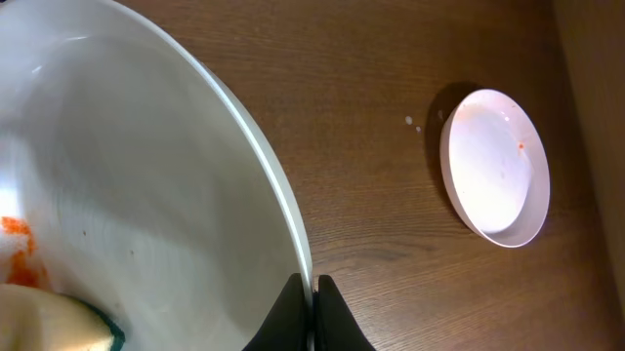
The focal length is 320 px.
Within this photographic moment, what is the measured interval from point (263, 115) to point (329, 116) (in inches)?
2.55

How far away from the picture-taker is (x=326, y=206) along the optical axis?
0.910ft

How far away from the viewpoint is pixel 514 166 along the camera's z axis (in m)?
0.41

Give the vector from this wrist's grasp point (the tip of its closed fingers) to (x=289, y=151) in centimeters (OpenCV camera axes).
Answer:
(-1.7, -5.4, 17.6)

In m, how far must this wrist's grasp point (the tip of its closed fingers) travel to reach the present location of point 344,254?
0.19

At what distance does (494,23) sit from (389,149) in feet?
0.97

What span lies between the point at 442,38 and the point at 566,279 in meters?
0.36

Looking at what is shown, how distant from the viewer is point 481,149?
0.38 meters

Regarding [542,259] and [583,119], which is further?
[583,119]

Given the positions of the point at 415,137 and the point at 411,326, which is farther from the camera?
the point at 415,137

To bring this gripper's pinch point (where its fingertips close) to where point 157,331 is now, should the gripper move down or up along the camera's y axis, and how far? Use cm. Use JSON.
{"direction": "down", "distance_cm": 3.1}

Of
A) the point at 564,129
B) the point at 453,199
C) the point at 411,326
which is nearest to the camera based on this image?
the point at 411,326

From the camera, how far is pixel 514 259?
38.0cm

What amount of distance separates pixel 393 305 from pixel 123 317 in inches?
9.00

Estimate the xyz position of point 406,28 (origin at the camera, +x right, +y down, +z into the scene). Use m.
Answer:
(0.112, -0.169, 0.364)

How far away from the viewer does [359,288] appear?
27.9cm

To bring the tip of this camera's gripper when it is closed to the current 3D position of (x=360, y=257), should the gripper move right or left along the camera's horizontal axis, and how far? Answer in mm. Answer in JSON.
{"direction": "right", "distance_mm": 46}

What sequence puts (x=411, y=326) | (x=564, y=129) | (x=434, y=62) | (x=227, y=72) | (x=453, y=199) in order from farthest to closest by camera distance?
(x=564, y=129) > (x=434, y=62) > (x=453, y=199) > (x=411, y=326) > (x=227, y=72)

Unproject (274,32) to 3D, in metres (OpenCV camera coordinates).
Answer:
(-0.031, -0.128, 0.284)

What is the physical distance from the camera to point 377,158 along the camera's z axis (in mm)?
312

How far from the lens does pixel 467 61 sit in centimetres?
40.4

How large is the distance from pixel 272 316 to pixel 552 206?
507 mm

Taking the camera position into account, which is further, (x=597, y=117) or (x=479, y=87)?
(x=597, y=117)

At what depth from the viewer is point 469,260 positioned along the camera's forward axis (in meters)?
0.34

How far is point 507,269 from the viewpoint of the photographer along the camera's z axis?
1.219 feet

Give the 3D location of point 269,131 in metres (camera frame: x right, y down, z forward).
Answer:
(-0.034, -0.036, 0.265)

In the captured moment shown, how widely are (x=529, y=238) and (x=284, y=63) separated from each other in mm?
339
